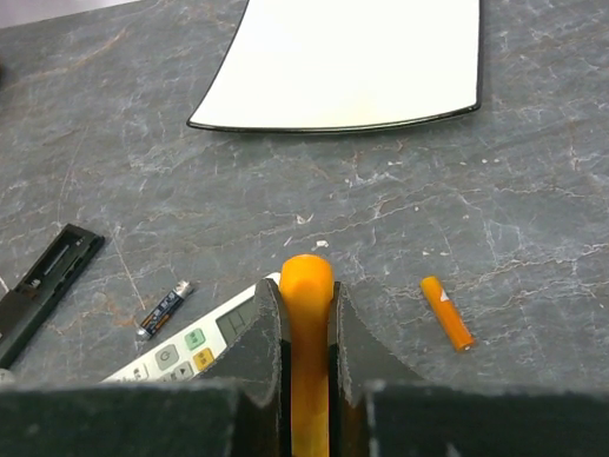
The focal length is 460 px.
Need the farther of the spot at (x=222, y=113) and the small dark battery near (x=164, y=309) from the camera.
the spot at (x=222, y=113)
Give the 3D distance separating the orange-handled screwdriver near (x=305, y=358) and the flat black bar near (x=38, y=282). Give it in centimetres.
27.1 centimetres
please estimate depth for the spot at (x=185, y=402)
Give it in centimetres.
3.4 centimetres
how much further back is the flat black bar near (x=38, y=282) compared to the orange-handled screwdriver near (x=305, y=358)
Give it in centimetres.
19.6 centimetres
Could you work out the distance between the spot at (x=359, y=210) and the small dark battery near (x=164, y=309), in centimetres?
13.7 centimetres
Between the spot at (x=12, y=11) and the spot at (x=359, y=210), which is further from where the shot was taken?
the spot at (x=12, y=11)
